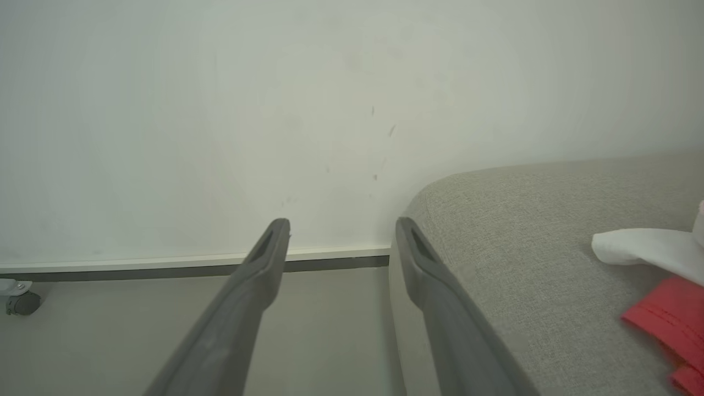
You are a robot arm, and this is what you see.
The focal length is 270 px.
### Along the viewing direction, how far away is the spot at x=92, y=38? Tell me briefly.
Maybe 0.370 m.

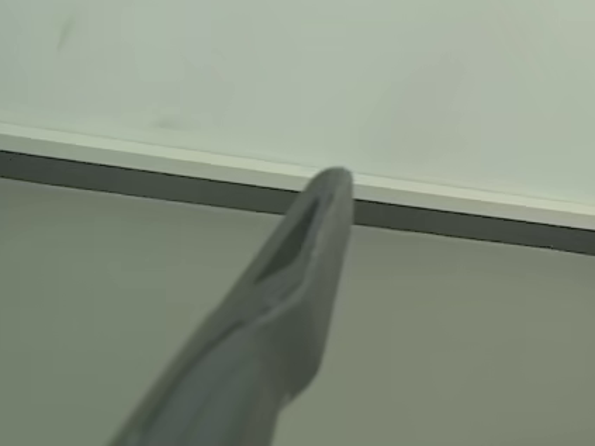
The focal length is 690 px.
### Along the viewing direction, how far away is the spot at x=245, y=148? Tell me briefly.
Maybe 0.722 m.

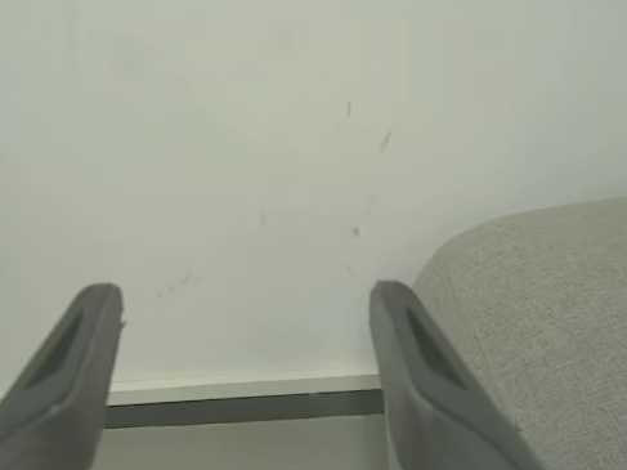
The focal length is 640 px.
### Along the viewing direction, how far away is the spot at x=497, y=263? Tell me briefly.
Maybe 0.421 m.

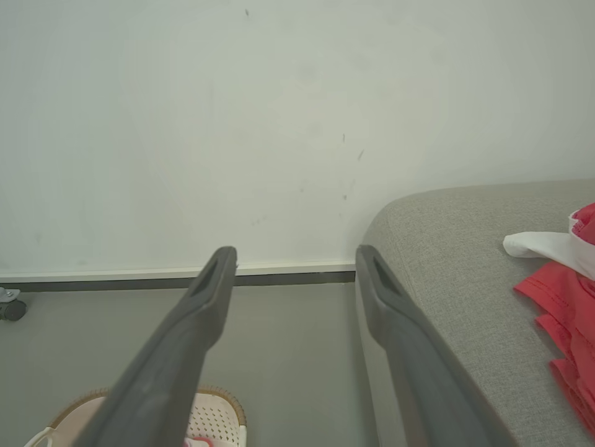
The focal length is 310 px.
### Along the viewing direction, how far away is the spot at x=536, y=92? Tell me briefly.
Maybe 0.492 m.

